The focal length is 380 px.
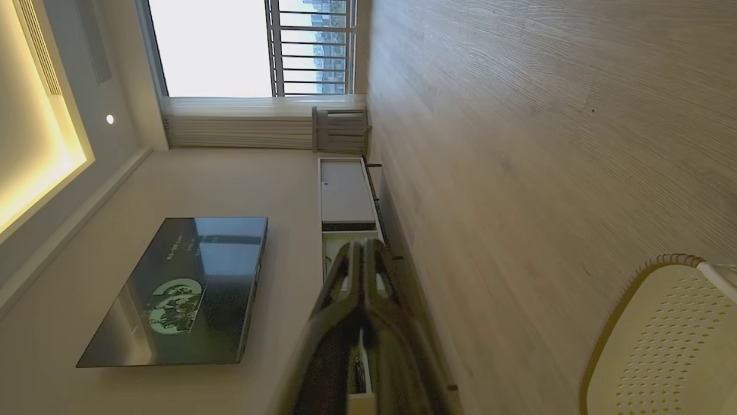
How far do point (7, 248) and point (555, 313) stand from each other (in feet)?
10.41

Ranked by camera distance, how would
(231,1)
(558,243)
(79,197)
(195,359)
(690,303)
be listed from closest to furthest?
(690,303)
(558,243)
(195,359)
(79,197)
(231,1)

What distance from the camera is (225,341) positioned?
73.37 inches

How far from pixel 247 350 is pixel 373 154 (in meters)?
2.18

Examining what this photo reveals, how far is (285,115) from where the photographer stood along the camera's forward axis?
3829 mm

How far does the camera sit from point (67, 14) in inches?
125.37

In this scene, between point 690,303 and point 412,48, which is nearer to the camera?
point 690,303

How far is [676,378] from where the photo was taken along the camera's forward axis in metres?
0.47

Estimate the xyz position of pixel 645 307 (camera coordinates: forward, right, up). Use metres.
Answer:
(0.422, 0.304, -0.110)

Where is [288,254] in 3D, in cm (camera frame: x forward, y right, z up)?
(255.9, -54.3, -31.9)

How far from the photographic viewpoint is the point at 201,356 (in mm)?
1794

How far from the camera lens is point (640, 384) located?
18.64 inches

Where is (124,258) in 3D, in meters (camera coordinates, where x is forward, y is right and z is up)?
(2.521, -1.655, -0.345)

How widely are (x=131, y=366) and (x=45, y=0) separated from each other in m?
3.17

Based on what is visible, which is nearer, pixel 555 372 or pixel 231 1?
pixel 555 372

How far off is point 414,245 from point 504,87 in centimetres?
123.7

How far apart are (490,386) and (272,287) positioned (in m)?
1.45

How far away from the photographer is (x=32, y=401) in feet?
5.48

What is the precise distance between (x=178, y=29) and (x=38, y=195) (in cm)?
234.5

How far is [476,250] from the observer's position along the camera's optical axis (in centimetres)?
127.2

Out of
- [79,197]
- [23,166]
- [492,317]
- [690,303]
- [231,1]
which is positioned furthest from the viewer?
[231,1]

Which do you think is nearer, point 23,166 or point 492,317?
point 492,317

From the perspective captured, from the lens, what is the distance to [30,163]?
9.052 feet
